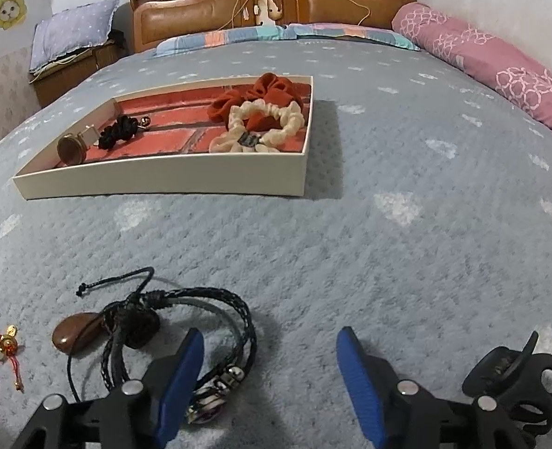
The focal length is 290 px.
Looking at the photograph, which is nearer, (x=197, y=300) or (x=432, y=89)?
(x=197, y=300)

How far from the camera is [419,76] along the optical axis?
0.582 metres

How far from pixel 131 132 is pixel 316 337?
314mm

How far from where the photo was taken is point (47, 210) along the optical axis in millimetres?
225

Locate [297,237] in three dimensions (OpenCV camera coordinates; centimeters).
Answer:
(1.4, 0.8, 17.7)

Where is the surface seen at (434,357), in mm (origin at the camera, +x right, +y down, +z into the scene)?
(78, 62, 113)

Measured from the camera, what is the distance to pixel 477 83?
66.9 cm

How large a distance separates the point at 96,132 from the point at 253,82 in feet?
0.719

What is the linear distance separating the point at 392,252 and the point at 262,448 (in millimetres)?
130

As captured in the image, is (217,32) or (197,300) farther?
(217,32)

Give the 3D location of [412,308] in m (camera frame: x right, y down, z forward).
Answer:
(0.073, 0.043, 0.135)

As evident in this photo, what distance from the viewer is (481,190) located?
0.211 m

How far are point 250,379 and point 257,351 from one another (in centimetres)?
1.5

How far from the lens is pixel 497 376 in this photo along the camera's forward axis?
0.262 ft

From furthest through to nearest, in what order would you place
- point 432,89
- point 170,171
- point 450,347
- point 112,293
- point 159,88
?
point 432,89 → point 159,88 → point 170,171 → point 112,293 → point 450,347

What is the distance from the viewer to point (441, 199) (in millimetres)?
201

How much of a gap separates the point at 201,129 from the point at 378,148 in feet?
0.632

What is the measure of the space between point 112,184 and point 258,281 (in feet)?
0.533

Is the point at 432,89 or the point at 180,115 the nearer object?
the point at 180,115

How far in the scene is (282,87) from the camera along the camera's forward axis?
29.3 centimetres

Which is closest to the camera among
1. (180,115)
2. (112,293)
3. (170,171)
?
(112,293)

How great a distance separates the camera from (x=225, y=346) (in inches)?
4.95

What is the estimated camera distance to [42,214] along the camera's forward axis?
22.2 cm
